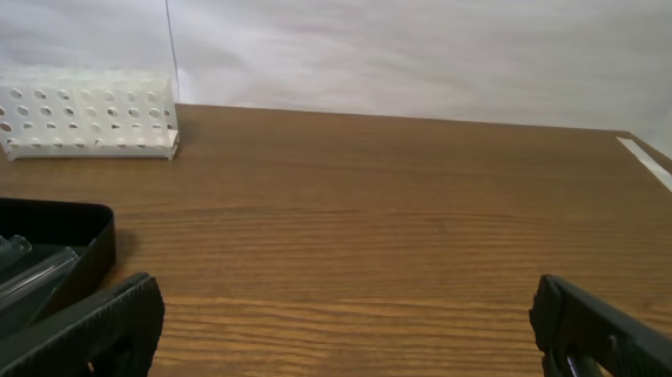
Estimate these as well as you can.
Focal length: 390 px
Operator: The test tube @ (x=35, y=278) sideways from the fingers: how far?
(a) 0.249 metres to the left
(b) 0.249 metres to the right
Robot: a
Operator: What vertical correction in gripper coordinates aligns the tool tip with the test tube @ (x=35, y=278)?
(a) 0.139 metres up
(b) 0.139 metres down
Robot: b
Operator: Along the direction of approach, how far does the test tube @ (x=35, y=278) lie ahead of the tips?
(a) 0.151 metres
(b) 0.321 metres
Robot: a
